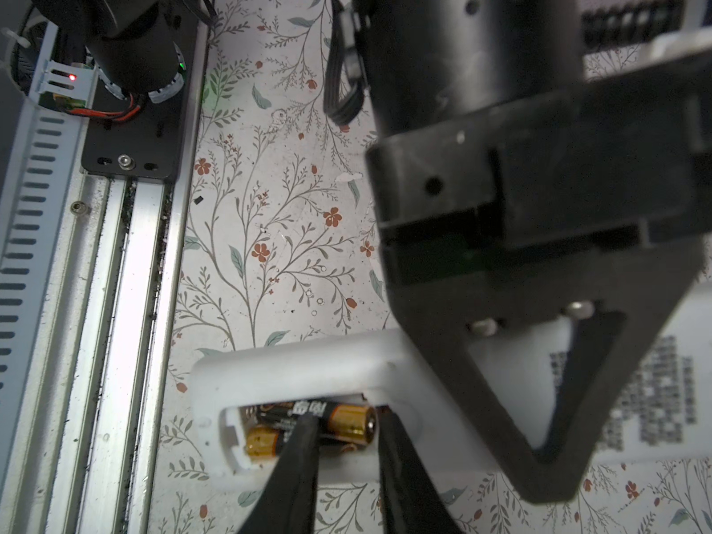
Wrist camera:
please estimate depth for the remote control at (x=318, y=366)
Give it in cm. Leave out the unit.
10.0
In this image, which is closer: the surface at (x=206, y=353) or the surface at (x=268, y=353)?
surface at (x=268, y=353)
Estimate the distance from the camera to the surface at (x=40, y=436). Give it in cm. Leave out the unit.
21.0
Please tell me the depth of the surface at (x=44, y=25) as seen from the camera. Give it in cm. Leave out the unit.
26.0
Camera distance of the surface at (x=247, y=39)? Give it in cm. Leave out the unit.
30.9
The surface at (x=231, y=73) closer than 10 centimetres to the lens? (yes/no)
no
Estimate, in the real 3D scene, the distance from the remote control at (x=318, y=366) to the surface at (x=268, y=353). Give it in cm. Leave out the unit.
2.0
